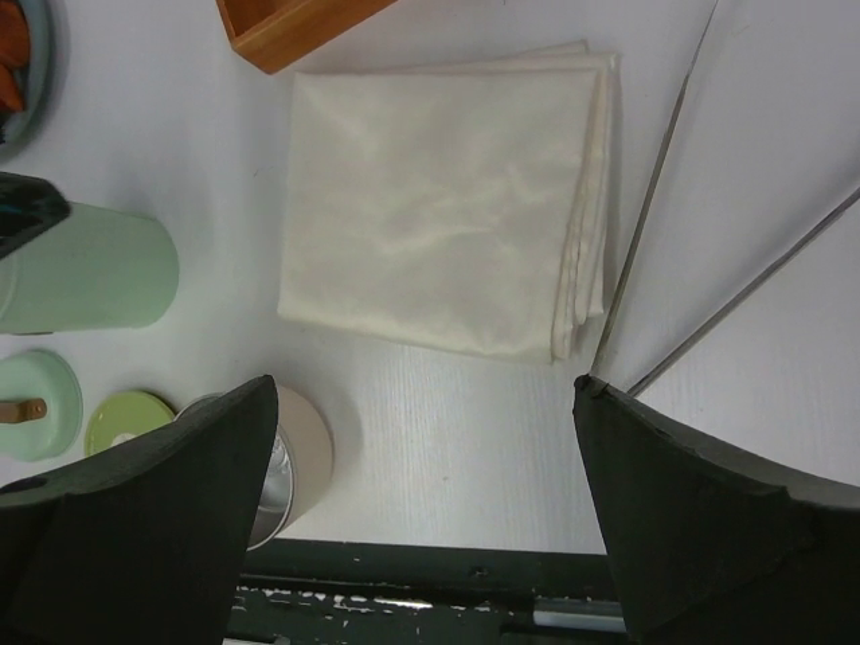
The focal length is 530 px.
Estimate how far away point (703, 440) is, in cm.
9.6
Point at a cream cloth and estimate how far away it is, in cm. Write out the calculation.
Pixel: (446, 227)
Edges: (437, 347), (453, 65)
Size in the image = sqrt((453 - 437)^2 + (347 - 65)^2) = 282 px
Real size: about 20.0 cm
Distance = focal length * real size / size in the image = 530 * 20.0 / 282 = 37.6 cm
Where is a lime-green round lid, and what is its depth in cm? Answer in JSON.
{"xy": [126, 415], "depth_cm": 46.8}
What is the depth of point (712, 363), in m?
0.33
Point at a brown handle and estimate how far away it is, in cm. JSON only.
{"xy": [34, 409], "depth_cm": 48.1}
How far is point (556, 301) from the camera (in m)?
0.33
